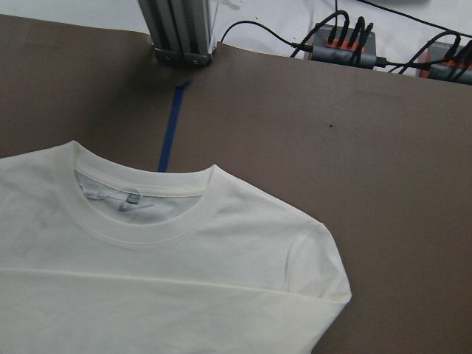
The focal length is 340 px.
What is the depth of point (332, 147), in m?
0.400
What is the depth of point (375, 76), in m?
0.415
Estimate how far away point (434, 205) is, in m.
0.390
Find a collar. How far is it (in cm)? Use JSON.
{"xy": [147, 200], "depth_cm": 38.5}
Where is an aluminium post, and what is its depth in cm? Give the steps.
Position in the image: (177, 29)
Edge pixels: (150, 33), (212, 33)
Size in the image = 212 - 150 = 62 px
Physical size ≈ 6.6 cm
Depth = focal length · physical size / size in the image = 340 · 6.6 / 62 = 36.2 cm
